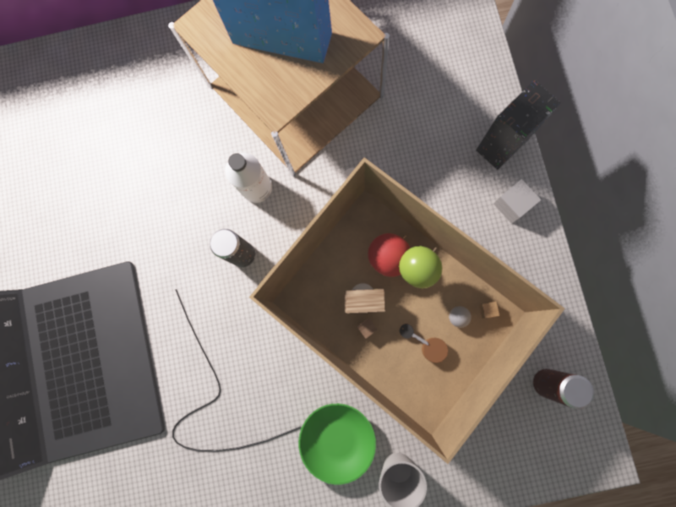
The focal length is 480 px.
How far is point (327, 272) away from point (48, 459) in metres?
0.636

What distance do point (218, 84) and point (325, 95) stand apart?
22.9cm

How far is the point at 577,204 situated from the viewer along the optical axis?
1.243 meters

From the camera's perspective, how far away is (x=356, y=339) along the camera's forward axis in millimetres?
922

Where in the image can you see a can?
(564, 388)

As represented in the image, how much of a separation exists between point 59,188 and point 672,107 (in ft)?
3.889

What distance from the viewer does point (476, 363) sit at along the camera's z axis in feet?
2.964

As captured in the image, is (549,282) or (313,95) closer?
(313,95)

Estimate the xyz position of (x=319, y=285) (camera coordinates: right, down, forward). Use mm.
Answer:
(-36, 62, 942)

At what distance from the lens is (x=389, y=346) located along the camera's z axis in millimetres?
917

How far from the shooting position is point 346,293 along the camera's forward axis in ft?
2.824

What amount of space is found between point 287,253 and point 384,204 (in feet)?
0.872

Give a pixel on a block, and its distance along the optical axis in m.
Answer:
(516, 201), 0.896 m

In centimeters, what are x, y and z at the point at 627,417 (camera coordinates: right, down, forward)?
(74.2, 42.2, 123.1)

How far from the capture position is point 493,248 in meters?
0.938

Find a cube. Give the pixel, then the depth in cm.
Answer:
[489, 310], 89.1 cm

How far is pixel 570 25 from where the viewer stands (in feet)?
3.583

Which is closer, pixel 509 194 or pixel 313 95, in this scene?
pixel 313 95

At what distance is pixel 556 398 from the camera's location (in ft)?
2.596

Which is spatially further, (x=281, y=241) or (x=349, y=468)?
(x=281, y=241)
